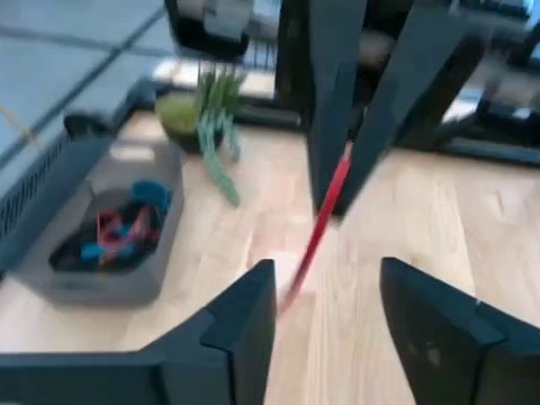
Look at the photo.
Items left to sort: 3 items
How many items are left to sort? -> There are 3 items left to sort.
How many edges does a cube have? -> A cube has 12 edges.
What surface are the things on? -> A light wooden tabletop
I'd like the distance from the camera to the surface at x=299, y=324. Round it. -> 39 cm or so.
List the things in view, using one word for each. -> Bin, plant, pot, table, gripper
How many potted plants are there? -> There is one potted plant.
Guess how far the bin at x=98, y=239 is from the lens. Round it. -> Somewhere near 42 cm.
